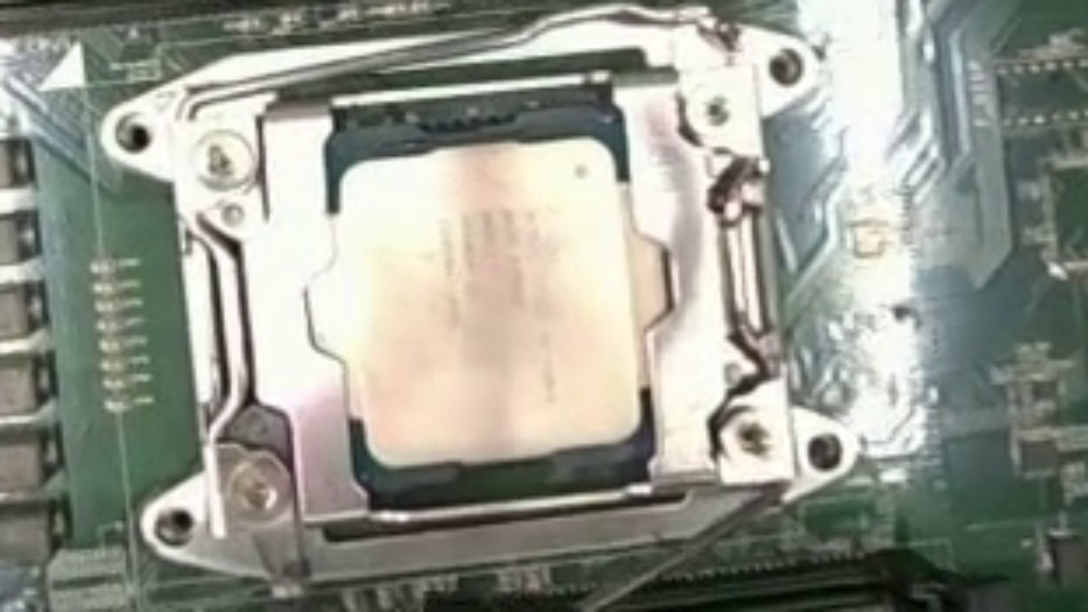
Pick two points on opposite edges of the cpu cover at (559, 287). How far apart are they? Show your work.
True size: about 8.3 cm
Edges: (190, 328), (774, 264)
Size in pixels = sqrt((774 - 190)^2 + (328 - 264)^2) = 587 px
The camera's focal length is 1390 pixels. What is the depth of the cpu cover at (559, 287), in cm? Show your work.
Depth = focal length * true size / size in pixels = 1390 * 8.3 / 587 = 19.7 cm
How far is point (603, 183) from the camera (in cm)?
19.2
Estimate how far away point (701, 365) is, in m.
0.194
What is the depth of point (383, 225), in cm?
19.1
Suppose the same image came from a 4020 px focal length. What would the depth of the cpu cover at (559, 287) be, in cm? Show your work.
Depth = focal length * true size / size in pixels = 4020 * 8.3 / 587 = 56.8 cm
